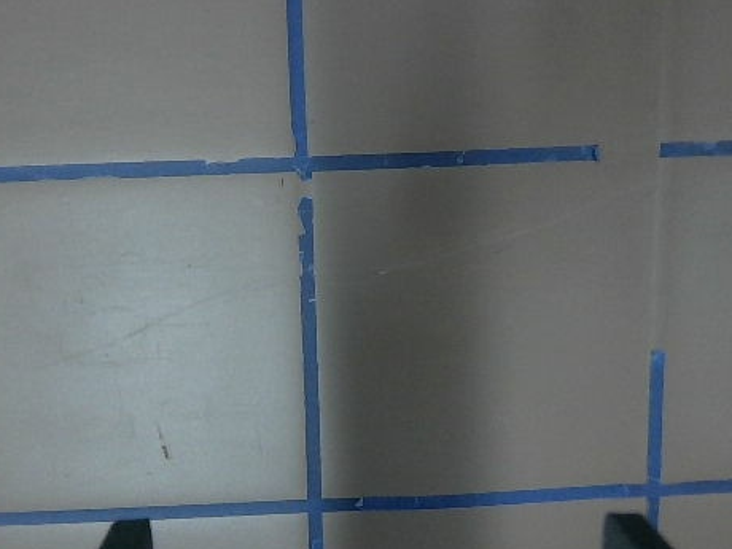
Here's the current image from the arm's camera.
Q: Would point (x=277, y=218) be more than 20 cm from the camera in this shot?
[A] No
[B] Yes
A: B
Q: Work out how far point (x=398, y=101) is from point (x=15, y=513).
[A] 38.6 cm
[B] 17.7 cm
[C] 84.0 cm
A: A
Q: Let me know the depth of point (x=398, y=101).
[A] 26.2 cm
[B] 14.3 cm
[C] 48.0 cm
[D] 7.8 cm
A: C
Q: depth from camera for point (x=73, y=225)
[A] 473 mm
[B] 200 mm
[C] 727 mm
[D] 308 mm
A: A
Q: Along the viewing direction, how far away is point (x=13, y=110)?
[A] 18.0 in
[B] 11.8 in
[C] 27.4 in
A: A
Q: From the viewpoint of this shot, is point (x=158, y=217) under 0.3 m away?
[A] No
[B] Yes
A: A
